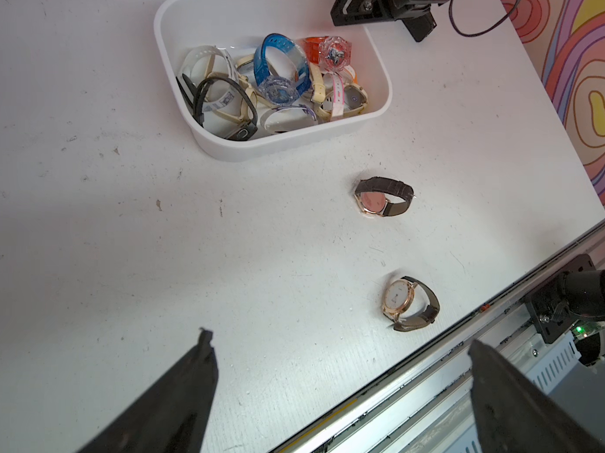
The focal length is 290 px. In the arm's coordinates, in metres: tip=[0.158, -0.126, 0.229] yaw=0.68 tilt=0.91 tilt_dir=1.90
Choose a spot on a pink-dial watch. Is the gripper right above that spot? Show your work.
Pink-dial watch: pixel (373, 202)
Where the gripper would land: (248, 331)
Gap right in the image: about 0.135 m
Gap up in the image: about 0.137 m
Image right, in the arm's axes = (cos(yaw), sin(yaw)) = (cos(0.68), sin(0.68)) = (0.778, 0.629)
Image up, in the arm's axes = (-sin(yaw), cos(yaw)) = (-0.629, 0.778)
Move = gap right * image right + gap up * image up = 0.135 * (0.778, 0.629) + 0.137 * (-0.629, 0.778) = (0.019, 0.192) m
Goal = tip + move = (0.158, -0.126) + (0.019, 0.192) = (0.177, 0.066) m
Length of the move = sqrt(0.019^2 + 0.192^2) = 0.193 m
Lined up (within 0.02 m)? 0.193 >= 0.02, so no
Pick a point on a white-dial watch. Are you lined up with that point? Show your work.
White-dial watch: pixel (399, 296)
Where the gripper would land: (248, 331)
Gap right in the image: about 0.157 m
Gap up in the image: about 0.032 m
Image right, in the arm's axes = (cos(yaw), sin(yaw)) = (cos(0.68), sin(0.68)) = (0.778, 0.629)
Image up, in the arm's axes = (-sin(yaw), cos(yaw)) = (-0.629, 0.778)
Move = gap right * image right + gap up * image up = 0.157 * (0.778, 0.629) + 0.032 * (-0.629, 0.778) = (0.102, 0.124) m
Goal = tip + move = (0.158, -0.126) + (0.102, 0.124) = (0.260, -0.002) m
Length of the move = sqrt(0.102^2 + 0.124^2) = 0.161 m
Lined up (within 0.02 m)? 0.161 >= 0.02, so no
